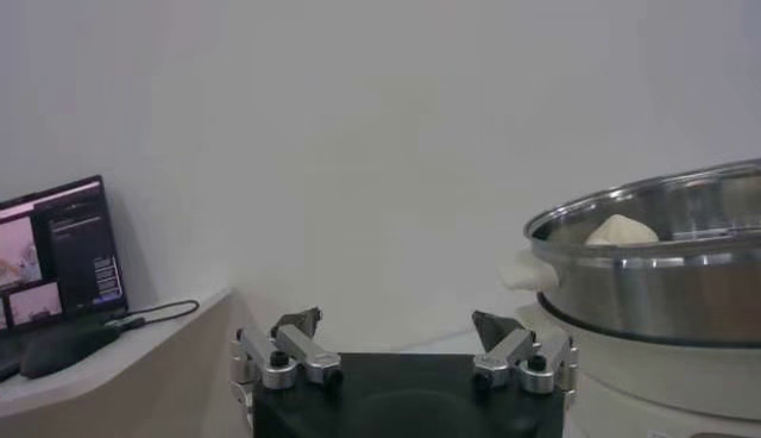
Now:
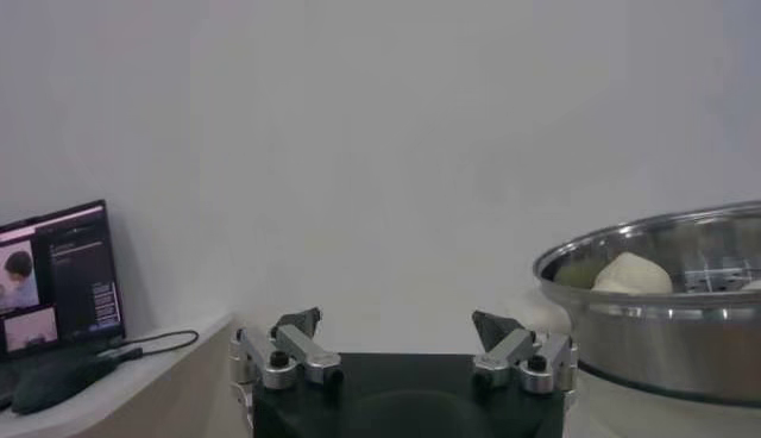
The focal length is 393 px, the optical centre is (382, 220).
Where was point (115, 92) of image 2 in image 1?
[107, 66]
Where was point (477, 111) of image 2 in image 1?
[471, 80]
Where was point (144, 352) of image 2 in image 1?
[146, 321]
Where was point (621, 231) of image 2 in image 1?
[611, 195]
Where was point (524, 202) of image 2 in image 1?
[519, 172]
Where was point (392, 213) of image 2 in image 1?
[388, 184]
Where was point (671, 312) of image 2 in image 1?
[654, 262]
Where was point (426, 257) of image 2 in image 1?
[421, 227]
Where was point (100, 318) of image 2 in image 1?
[102, 291]
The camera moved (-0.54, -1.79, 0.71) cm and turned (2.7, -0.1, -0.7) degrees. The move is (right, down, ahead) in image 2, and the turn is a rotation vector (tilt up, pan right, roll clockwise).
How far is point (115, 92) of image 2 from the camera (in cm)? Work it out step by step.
Same point in image 1: (107, 66)
Lens distortion: small
Without the rotation = (107, 66) rotated by (-2.7, 0.1, 0.7) degrees = (115, 84)
Disparity in y = 84 - 92 = -8 px, too small to triangulate
Estimated depth ≈ 71.7 cm
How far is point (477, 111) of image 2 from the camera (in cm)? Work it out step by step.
Same point in image 1: (471, 80)
Lens distortion: small
Without the rotation = (471, 80) rotated by (-2.7, 0.1, 0.7) degrees = (472, 102)
Disparity in y = 102 - 111 = -9 px, too small to triangulate
Estimated depth ≈ 67.1 cm
